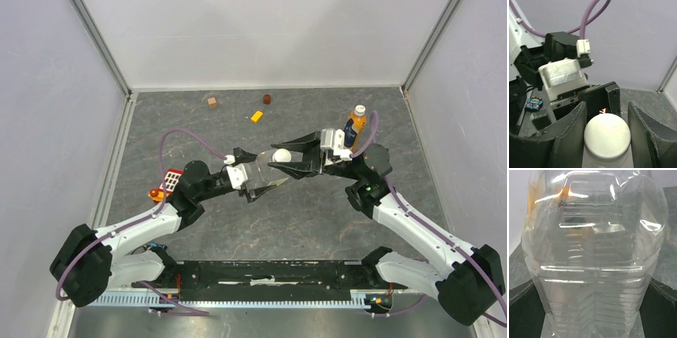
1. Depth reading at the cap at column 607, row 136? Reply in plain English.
Depth: 4.8 inches.
